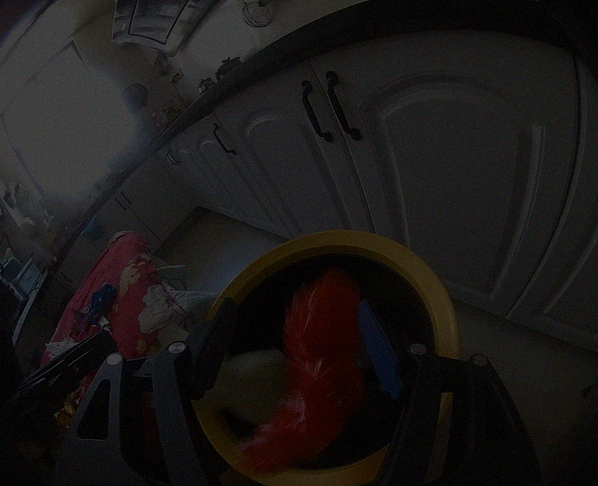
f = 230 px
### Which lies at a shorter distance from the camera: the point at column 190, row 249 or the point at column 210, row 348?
The point at column 210, row 348.

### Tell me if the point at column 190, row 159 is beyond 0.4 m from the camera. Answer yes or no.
Yes.

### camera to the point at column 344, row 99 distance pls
About 0.303 m.

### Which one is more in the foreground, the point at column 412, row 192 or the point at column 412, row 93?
The point at column 412, row 93.

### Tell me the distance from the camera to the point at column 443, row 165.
About 0.277 m.

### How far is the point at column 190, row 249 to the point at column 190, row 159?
About 0.710 m.

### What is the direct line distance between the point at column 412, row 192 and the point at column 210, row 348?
About 0.396 m.

